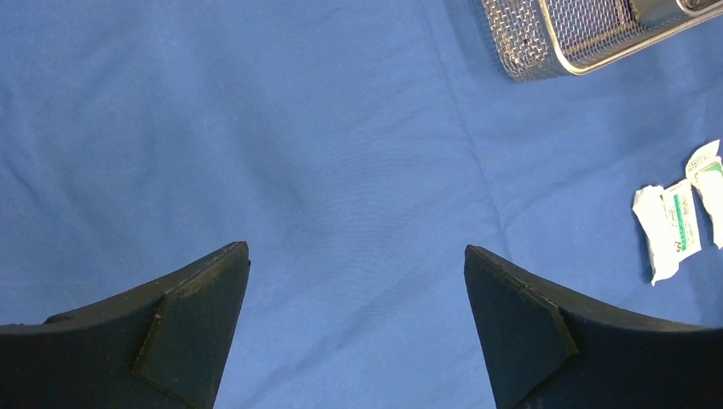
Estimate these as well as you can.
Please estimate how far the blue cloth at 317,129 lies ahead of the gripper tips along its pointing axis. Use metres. 0.148 metres
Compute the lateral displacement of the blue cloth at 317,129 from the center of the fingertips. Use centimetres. 3.2 centimetres left
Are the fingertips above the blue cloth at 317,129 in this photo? no
